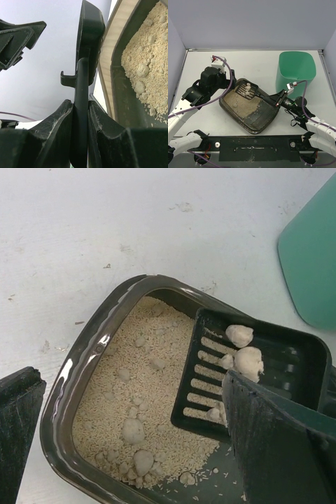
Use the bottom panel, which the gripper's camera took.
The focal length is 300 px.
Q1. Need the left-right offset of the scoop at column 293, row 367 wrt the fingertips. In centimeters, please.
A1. 12.9 to the right

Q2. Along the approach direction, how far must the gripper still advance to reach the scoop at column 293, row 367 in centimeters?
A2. 5.7

